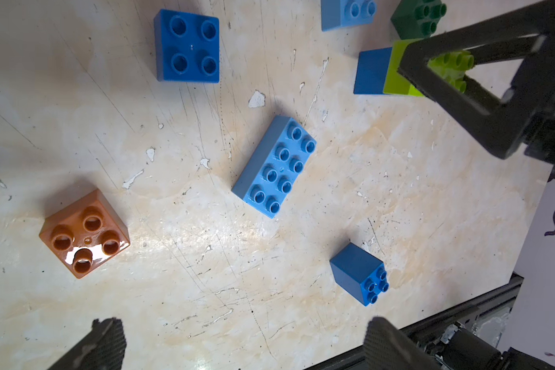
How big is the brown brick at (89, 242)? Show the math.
Actual size ≈ 3.4 cm
Edge pixels: (66, 207), (103, 263)
Apparent size = sqrt((103 - 66)^2 + (263 - 207)^2) = 67 px
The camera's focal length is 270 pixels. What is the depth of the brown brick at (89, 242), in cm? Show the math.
Distance = focal length * actual size / apparent size = 270 * 3.4 / 67 = 13.7 cm
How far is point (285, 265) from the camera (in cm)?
24.3
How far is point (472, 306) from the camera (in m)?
0.50
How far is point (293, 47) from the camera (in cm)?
19.0
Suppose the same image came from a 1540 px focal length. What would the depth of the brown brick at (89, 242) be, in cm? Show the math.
Distance = focal length * actual size / apparent size = 1540 * 3.4 / 67 = 78.1 cm
